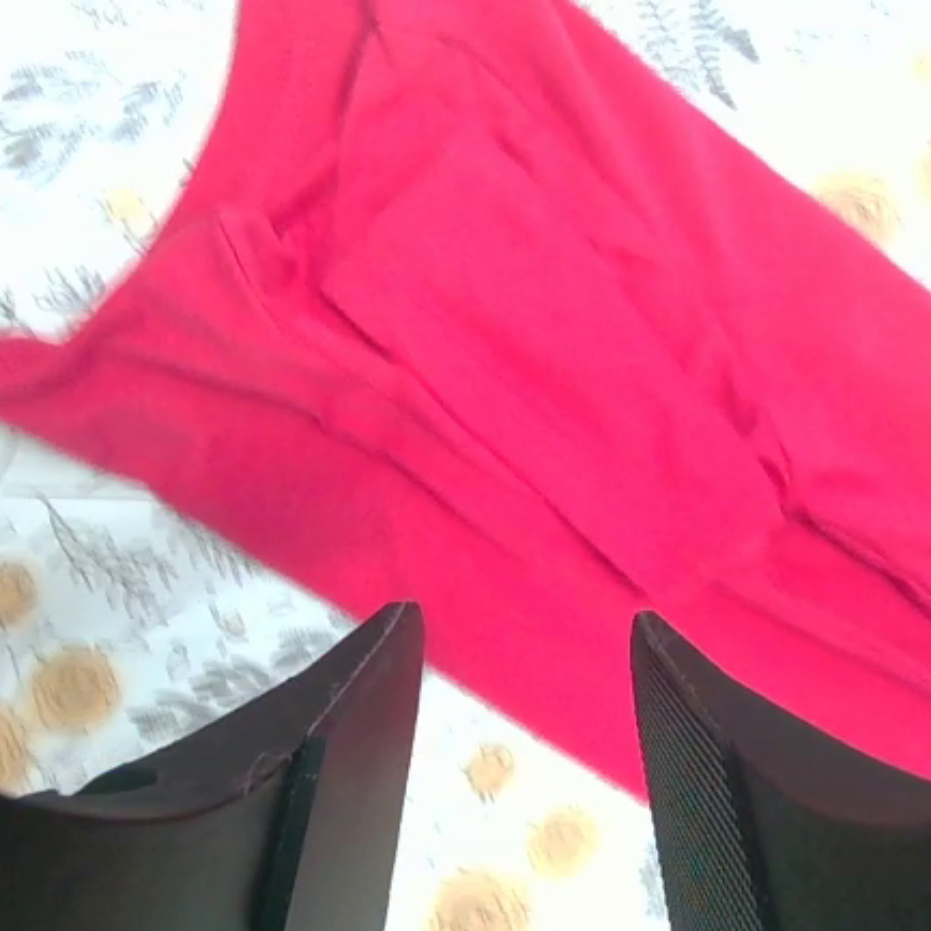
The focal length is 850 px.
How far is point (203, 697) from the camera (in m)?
0.285
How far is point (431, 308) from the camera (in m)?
0.282
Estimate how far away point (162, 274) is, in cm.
27.2
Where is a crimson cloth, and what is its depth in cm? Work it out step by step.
Location: (480, 338)
Endpoints: (503, 711), (803, 196)
Apparent size = √((803 - 503)² + (711 - 196)²) = 596 px
Real size ≈ 21.2 cm
Distance = focal length · real size / apparent size = 850 · 21.2 / 596 = 30.2 cm
